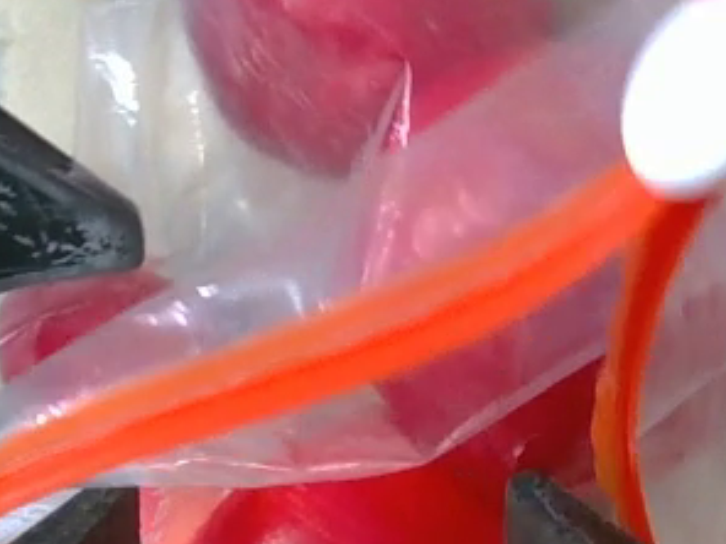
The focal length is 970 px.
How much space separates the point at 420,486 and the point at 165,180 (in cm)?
17.1

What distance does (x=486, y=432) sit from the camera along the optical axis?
0.17 meters

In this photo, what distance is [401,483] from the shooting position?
0.17 m

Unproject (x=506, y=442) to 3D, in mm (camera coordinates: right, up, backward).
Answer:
(25, -30, -169)

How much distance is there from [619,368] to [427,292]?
0.105ft

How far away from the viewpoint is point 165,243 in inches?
11.23

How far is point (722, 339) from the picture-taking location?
0.581 ft

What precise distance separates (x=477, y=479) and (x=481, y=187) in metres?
0.05

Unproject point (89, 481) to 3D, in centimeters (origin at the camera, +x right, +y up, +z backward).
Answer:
(-3.9, -3.0, -13.4)

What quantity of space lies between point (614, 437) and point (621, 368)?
0.048 feet

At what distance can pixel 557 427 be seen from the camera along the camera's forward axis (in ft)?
0.56

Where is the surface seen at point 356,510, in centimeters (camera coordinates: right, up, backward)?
(-0.1, -4.2, -16.5)

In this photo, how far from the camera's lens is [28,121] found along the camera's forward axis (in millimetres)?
382

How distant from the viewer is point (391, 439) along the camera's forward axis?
15.9 cm

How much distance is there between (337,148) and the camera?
0.641ft

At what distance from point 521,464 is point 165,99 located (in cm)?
18.9

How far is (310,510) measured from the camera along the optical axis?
0.17 meters

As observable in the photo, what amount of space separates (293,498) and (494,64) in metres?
0.09
